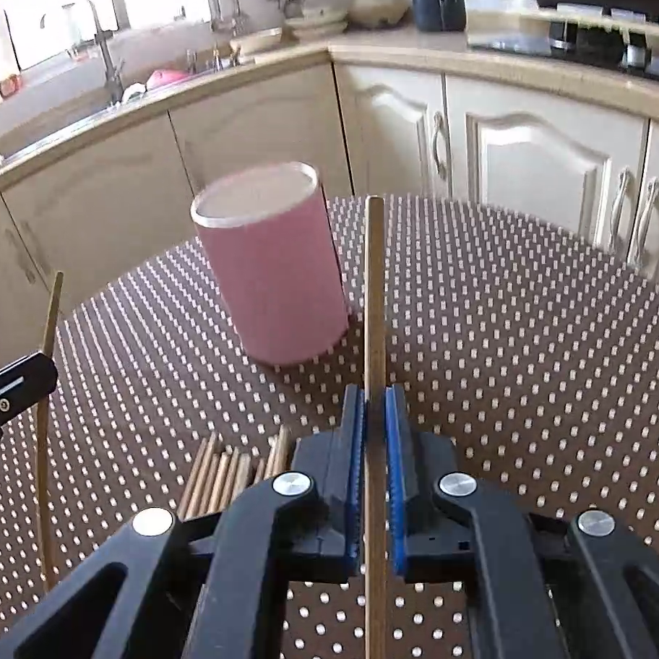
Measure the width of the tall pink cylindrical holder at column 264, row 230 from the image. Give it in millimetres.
78 mm.
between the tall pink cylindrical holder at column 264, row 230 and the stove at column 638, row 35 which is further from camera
The stove.
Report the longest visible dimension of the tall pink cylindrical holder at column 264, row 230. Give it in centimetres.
13.5 cm.
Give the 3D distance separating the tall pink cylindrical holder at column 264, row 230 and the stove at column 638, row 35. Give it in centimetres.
70.5 cm.
